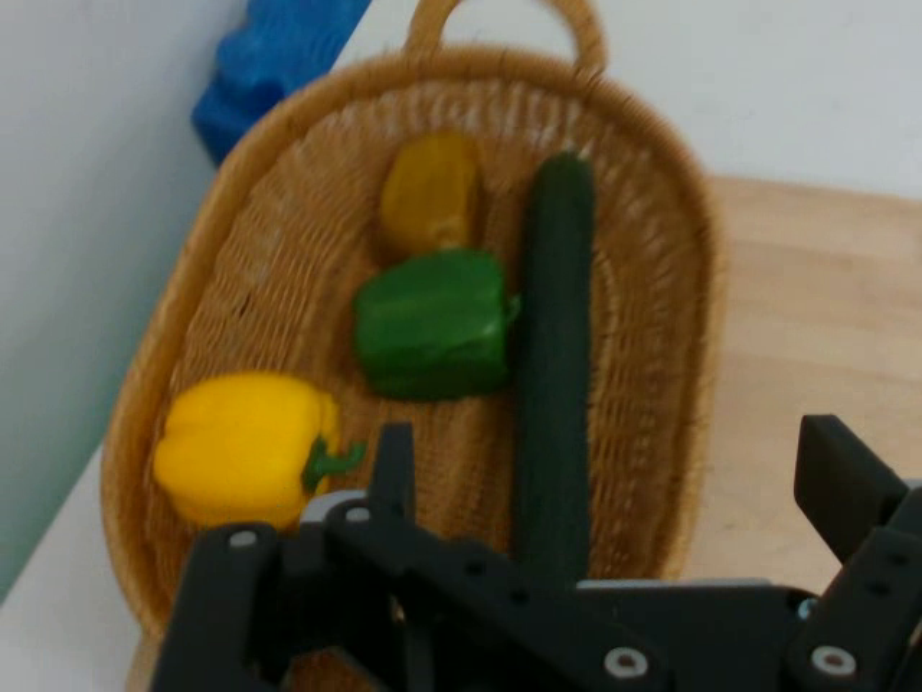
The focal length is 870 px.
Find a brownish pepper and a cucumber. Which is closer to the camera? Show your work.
Brownish pepper: at (430, 193), depth: about 46.3 cm
Cucumber: at (555, 362), depth: about 41.8 cm
Compare the depths: 41.8 < 46.3
Closer to the camera: cucumber
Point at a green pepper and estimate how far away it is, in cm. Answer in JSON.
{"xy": [430, 323], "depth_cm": 41.4}
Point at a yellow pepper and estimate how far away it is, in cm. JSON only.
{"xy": [236, 446], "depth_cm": 38.8}
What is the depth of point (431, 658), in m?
0.113
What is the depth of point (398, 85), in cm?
49.5
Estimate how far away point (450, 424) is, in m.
0.459
